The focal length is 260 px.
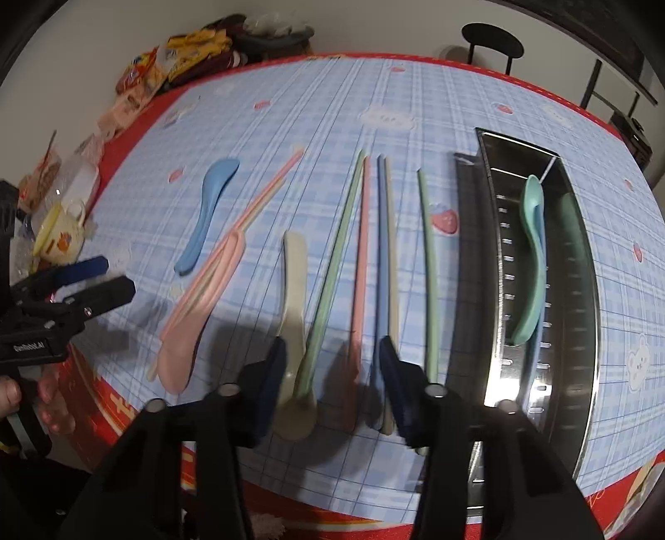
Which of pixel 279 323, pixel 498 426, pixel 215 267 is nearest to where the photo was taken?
pixel 498 426

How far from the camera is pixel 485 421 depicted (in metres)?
0.062

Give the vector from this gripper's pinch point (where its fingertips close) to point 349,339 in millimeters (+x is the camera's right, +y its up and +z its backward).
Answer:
(11, -5, -36)

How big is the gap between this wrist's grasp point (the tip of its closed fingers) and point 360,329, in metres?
0.040

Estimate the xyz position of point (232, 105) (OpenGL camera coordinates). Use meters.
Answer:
(-0.162, 0.282, -0.329)

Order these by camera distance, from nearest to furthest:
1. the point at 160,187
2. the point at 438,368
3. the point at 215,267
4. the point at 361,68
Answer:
the point at 438,368, the point at 215,267, the point at 160,187, the point at 361,68

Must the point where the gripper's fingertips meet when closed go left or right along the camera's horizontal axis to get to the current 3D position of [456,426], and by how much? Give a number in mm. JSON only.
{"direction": "right", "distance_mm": 34}

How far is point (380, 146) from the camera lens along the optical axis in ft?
0.754

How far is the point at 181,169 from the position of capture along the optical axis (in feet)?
0.909

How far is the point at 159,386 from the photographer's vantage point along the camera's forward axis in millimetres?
170

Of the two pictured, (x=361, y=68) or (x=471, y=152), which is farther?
(x=361, y=68)

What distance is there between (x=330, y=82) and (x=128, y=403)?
19.01 inches

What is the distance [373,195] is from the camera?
0.206 metres

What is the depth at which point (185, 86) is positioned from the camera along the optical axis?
464mm

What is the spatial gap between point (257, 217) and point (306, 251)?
0.062 metres

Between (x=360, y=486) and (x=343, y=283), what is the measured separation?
0.470 ft

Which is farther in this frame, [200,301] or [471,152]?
[471,152]

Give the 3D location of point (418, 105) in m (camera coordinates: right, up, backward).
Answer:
(0.110, 0.213, -0.254)

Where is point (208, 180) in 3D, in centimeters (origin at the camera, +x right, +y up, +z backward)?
(-12.7, 9.9, -23.0)

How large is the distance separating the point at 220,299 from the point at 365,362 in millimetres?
122

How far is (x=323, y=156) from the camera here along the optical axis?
23.5cm

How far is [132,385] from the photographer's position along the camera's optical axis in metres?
0.173

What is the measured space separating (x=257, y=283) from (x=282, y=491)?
15.8 cm

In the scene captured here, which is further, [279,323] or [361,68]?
[361,68]

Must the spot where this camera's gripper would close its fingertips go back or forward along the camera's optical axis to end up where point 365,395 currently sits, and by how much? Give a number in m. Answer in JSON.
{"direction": "forward", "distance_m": 0.019}

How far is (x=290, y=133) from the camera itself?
0.856ft

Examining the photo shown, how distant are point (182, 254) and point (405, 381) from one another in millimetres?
211
